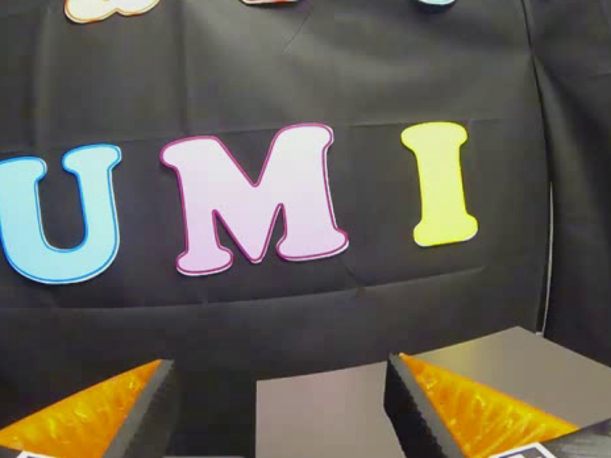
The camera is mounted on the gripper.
[request] What is the true 3D distance from pixel (65, 328) to pixel (256, 53)? Use cm.
[reply] It's about 48.7 cm.
[request] What is the true 3D distance from pixel (419, 13) to pixel (418, 229)? Use cm.
[reply] It's about 36.0 cm.
[request] What is the true 3D distance from pixel (36, 53) to pixel (120, 55)? Use cm.
[reply] It's about 12.9 cm.
[request] How far back from the lens is pixel (418, 229)? Use cm.
[reply] Looks like 57.3 cm.
[request] Give me the range from the camera to pixel (65, 328). Use cm.
[reply] Roughly 49.4 cm from the viewpoint.
[request] How far is pixel (177, 341) from me, looking through this camera? Use cm.
[reply] It's roughly 52.7 cm from the lens.
[request] Where along the depth axis is pixel (419, 13), counting from the camera? Use cm.
[reply] It's 54.3 cm away.
[request] From where this photo was taken, how far away is pixel (36, 53)? Use cm.
[reply] Around 45.5 cm.
